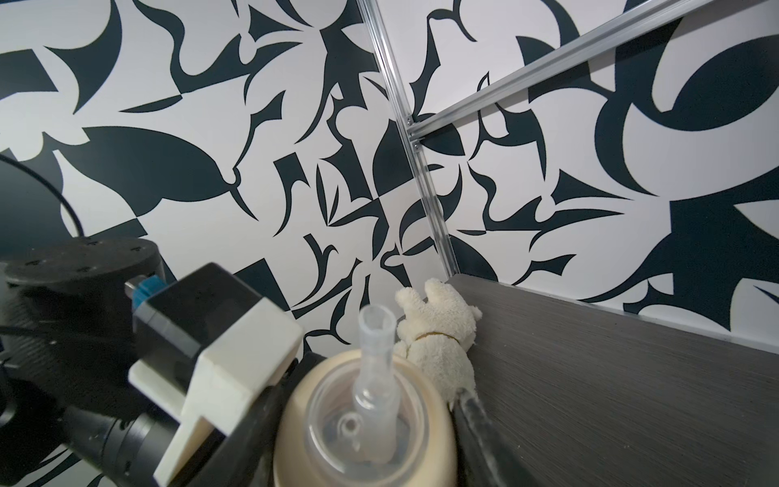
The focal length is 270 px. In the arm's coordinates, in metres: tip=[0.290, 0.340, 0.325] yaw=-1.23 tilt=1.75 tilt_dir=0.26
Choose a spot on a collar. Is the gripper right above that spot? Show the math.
Collar: at (295, 421)
Going straight down, the gripper lands at: (377, 401)
Gap right in the picture ≈ -0.021 m
Gap up in the picture ≈ -0.013 m
Picture right, in the arm's axes = (cos(yaw), sin(yaw)) = (cos(-1.23), sin(-1.23)) = (0.334, -0.942)
Picture up, in the arm's axes = (-sin(yaw), cos(yaw)) = (0.942, 0.334)
Move = gap right · picture right + gap up · picture up = -0.021 · (0.334, -0.942) + (-0.013) · (0.942, 0.334) = (-0.019, 0.015) m
New position = tip + move = (0.290, 0.340) + (-0.019, 0.015) = (0.271, 0.355) m
Length of the move = √((-0.019)² + 0.015²) = 0.024 m
Lined up (within 0.02 m)? 0.024 ≥ 0.02, so no
